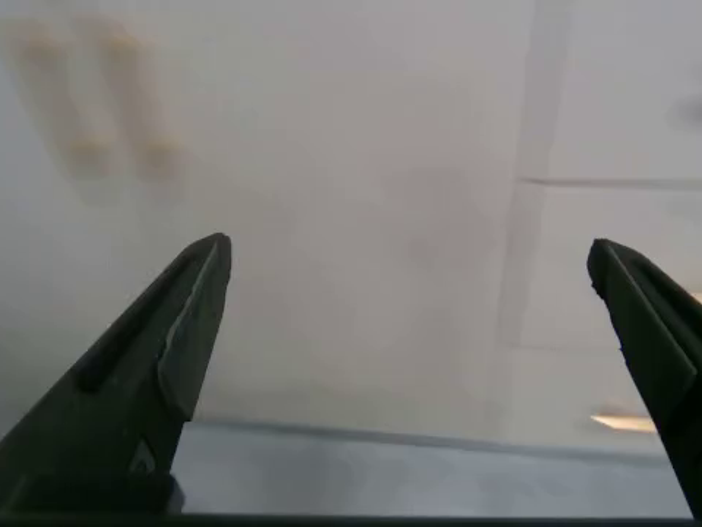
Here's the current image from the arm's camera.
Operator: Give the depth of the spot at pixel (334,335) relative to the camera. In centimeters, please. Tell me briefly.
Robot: Roughly 67.2 centimeters from the viewpoint.
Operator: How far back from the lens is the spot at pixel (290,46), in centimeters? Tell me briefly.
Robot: Looks like 41.0 centimeters.
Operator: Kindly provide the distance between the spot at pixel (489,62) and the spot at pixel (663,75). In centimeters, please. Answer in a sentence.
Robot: My estimate is 15.0 centimeters.
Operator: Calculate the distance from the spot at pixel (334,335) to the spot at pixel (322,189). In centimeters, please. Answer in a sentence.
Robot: That's roughly 24.1 centimeters.
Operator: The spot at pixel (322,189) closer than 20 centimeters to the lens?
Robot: No.
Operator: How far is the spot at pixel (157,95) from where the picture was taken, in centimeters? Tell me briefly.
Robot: Depth: 45.3 centimeters.
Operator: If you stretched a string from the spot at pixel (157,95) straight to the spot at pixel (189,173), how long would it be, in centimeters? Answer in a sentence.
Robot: They're about 8.4 centimeters apart.
